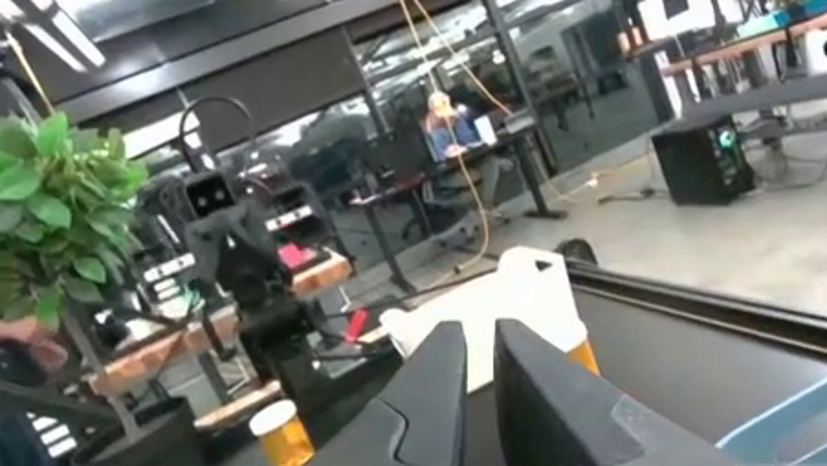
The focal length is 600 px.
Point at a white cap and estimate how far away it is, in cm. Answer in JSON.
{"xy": [274, 417], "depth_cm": 58.2}
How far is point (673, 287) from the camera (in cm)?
60.4
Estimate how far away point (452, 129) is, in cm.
465.2
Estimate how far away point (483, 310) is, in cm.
58.7
